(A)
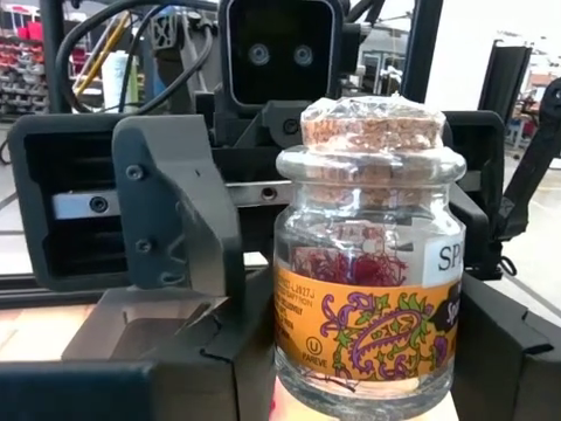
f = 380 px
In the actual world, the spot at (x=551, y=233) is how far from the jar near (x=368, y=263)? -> approx. 4.145 metres
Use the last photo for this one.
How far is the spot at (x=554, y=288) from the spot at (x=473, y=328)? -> approx. 3.042 metres
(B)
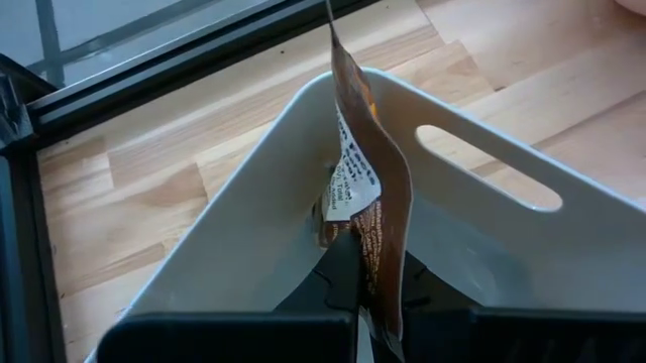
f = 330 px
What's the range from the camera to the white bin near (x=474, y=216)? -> approx. 0.157 metres
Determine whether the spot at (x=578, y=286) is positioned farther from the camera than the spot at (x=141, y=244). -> nope
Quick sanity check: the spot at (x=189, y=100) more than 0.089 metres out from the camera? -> yep
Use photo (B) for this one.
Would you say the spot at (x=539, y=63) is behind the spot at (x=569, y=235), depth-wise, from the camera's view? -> yep
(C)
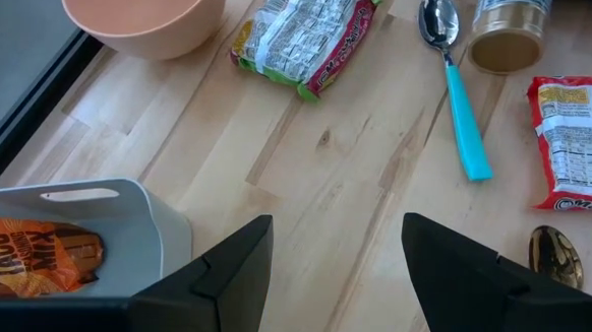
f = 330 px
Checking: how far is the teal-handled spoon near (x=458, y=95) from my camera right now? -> approx. 0.287 metres
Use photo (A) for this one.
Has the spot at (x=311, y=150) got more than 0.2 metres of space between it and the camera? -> nope
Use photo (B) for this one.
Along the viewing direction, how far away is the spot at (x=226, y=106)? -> approx. 0.217 metres
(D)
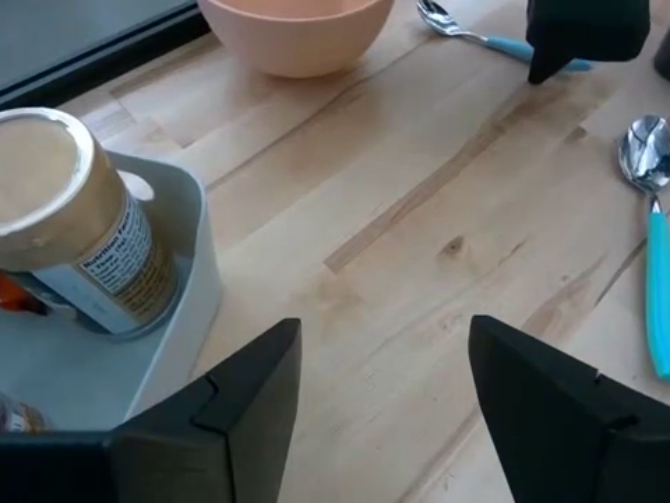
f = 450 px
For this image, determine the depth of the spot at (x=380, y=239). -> approx. 0.282 metres
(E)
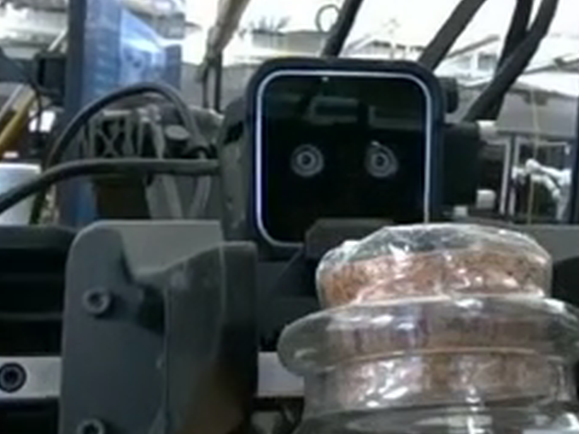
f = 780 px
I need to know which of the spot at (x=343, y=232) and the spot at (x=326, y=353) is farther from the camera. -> the spot at (x=343, y=232)
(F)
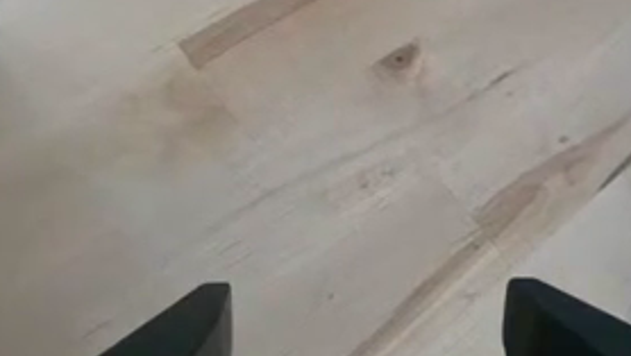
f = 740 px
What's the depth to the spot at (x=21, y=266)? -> approx. 0.213 metres
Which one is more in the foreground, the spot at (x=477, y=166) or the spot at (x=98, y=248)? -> the spot at (x=98, y=248)
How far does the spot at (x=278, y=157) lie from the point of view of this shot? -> approx. 0.247 metres
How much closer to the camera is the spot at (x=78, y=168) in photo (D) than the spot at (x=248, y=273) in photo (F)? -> 0.070 metres
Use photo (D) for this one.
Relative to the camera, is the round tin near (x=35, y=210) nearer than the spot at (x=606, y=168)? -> yep
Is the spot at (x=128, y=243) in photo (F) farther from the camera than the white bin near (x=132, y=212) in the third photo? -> nope
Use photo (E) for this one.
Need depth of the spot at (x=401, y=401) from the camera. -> approx. 0.082 metres
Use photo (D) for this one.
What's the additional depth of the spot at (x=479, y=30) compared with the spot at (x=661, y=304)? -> approx. 0.147 metres
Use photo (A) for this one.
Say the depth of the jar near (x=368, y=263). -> approx. 0.069 metres
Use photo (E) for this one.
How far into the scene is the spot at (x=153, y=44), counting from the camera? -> approx. 1.232 metres
